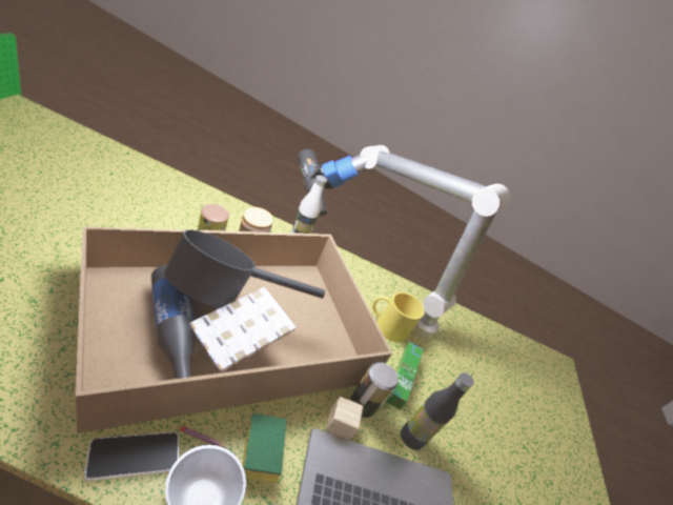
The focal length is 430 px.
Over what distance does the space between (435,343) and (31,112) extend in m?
1.427

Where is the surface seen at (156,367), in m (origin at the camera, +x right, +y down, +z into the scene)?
(-0.361, 0.230, 0.853)

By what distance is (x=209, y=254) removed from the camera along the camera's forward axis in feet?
3.303

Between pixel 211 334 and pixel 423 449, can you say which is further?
pixel 423 449

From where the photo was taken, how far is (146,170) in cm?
132.1

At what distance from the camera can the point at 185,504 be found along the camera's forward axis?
2.278 ft

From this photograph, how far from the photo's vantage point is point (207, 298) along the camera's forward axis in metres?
0.870

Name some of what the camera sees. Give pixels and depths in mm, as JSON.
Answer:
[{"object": "mug", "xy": [394, 319], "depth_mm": 1102}, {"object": "block", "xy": [344, 419], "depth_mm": 856}, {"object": "sponge", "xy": [264, 448], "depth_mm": 770}, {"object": "bottle", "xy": [434, 412], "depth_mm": 844}]

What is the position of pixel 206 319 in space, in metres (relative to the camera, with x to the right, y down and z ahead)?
(-0.266, 0.137, 0.872)

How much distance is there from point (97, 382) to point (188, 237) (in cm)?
33.7

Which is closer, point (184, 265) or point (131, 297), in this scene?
point (184, 265)

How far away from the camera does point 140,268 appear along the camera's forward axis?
1.024 m

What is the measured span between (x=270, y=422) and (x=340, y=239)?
2.203 m

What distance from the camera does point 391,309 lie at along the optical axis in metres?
1.106

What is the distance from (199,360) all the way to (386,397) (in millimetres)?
401

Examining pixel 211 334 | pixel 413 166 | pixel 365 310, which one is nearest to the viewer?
pixel 211 334

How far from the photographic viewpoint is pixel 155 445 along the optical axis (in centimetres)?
74.1

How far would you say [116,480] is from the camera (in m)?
0.690
